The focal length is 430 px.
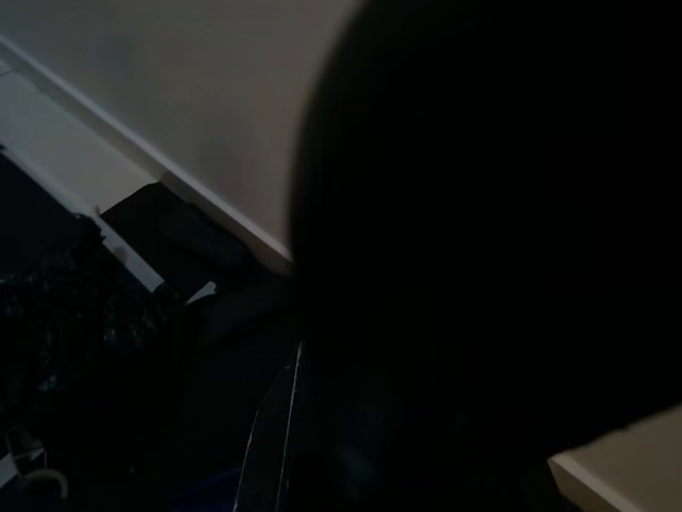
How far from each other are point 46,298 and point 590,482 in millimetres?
862

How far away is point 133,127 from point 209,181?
0.719 ft

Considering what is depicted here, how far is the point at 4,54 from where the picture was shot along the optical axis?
1.037m

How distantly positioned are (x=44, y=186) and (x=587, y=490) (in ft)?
3.695

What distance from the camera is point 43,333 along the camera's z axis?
649mm

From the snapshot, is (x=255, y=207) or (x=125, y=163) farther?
(x=125, y=163)

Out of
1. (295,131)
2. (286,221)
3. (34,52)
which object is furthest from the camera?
(34,52)

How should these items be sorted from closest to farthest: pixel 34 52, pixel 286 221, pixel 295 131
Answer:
pixel 295 131 → pixel 286 221 → pixel 34 52

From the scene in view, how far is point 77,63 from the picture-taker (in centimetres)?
82.1

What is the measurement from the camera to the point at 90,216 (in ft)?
2.846

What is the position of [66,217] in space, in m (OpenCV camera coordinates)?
(-0.554, -0.067, 0.862)

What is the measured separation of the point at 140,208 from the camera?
34.58 inches

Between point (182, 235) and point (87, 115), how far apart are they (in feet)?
1.275

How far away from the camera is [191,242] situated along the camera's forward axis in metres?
0.823

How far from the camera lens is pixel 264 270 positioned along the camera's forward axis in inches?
32.42

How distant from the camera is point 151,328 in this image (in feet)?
2.174

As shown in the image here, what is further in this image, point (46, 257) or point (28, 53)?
point (28, 53)

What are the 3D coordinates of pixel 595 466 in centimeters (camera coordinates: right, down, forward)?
(33.6, 28.4, 55.8)

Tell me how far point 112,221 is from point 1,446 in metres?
0.419

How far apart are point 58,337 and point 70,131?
585 millimetres

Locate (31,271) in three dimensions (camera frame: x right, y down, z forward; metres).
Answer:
(-0.519, 0.036, 0.715)

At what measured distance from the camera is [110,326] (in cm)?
63.0

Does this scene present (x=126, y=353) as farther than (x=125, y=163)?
No
